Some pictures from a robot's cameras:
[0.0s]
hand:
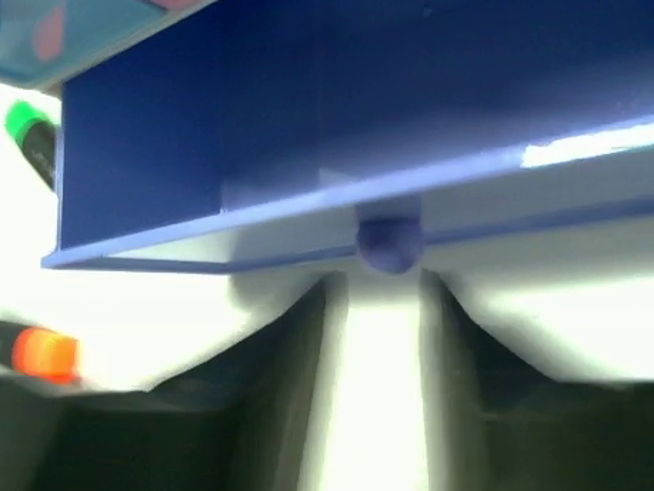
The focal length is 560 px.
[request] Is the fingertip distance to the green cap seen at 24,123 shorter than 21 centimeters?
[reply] No
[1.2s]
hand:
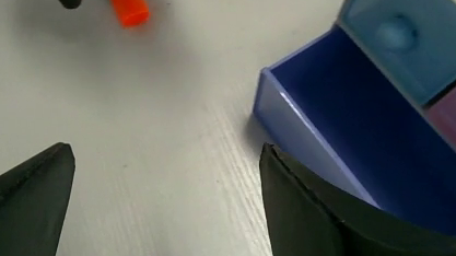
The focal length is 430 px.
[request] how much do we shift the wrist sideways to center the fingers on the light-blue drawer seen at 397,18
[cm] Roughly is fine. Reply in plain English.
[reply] Compared with the fingertips, the light-blue drawer seen at 397,18 sits off to the side by 12 centimeters right.
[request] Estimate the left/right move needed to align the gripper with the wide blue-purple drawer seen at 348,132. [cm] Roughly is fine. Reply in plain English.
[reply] Seen from the wrist camera, the wide blue-purple drawer seen at 348,132 is offset from the fingertips by 13 centimeters right.
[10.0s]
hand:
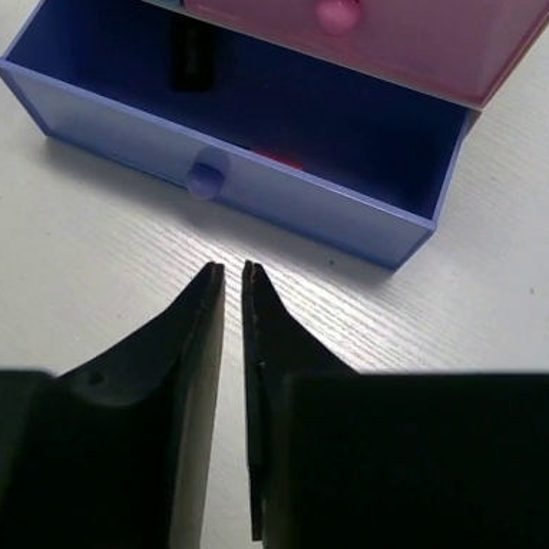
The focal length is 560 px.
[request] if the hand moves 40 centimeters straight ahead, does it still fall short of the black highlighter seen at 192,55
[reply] No
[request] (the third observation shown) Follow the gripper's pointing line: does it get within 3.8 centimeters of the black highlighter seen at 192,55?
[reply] No
